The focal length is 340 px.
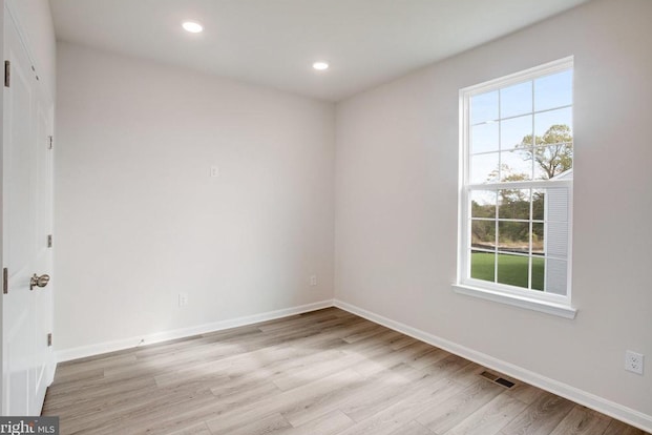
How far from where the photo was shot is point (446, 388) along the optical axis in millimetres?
2516

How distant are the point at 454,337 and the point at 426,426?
46.7 inches

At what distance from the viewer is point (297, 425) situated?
2.07 metres

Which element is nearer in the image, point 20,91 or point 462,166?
point 20,91

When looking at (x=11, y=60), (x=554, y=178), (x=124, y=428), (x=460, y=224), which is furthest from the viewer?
(x=460, y=224)

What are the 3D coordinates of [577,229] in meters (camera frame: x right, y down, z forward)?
(1.72, 0.08, 2.35)

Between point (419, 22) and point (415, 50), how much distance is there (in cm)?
46

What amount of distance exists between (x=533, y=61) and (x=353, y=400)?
2.79 meters

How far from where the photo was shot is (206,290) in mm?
3548

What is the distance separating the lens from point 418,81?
339 centimetres

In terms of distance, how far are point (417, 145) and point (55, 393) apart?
3.55 meters

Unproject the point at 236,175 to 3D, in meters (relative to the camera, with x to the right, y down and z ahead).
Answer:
(-0.97, -0.45, 3.70)

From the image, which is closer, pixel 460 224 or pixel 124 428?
pixel 124 428

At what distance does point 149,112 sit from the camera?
3178 millimetres

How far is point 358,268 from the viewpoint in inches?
166

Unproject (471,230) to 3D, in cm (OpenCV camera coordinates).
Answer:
(131, 12, 309)

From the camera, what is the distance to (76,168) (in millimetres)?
2856

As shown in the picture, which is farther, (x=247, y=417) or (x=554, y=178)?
(x=554, y=178)

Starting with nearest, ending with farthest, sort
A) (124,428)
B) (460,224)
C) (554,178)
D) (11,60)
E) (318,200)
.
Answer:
1. (11,60)
2. (124,428)
3. (554,178)
4. (460,224)
5. (318,200)

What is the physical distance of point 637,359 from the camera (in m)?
2.10

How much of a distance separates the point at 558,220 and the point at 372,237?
6.19ft

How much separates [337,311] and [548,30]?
3.46m

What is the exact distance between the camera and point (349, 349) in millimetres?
3176
